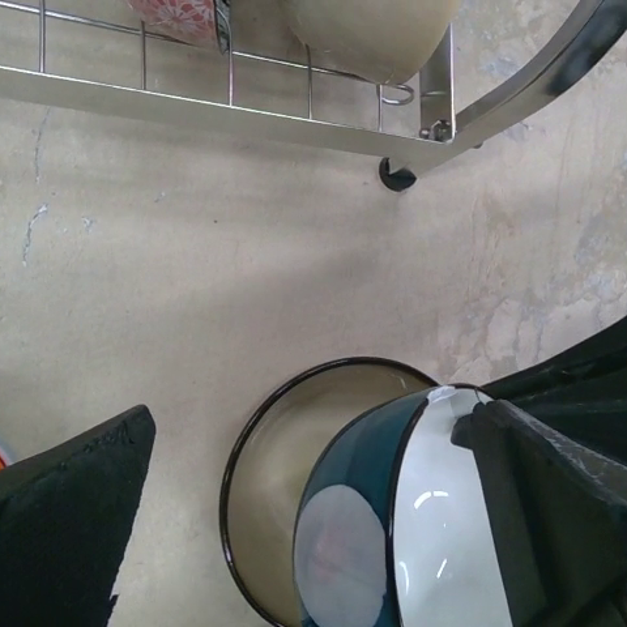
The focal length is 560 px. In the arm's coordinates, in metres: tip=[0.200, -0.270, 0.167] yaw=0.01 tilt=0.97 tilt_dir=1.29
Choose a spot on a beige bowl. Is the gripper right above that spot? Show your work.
Beige bowl: at (376, 35)
Where the gripper would land: (216, 386)
Error right in the image ≈ 0.040 m
Error up in the image ≈ 0.144 m
Image right, in the arm's axes = (cos(yaw), sin(yaw)) = (cos(0.01), sin(0.01)) = (1.000, 0.010)
Image up, in the arm's axes = (-sin(yaw), cos(yaw)) = (-0.010, 1.000)
Move = error right × image right + error up × image up = 0.040 × (1.000, 0.010) + 0.144 × (-0.010, 1.000) = (0.039, 0.144) m
Goal = tip + move = (0.200, -0.270) + (0.039, 0.144) = (0.239, -0.126) m
Length of the move = √(0.039² + 0.144²) = 0.149 m
Lined up (within 0.02 m)? 0.149 ≥ 0.02, so no
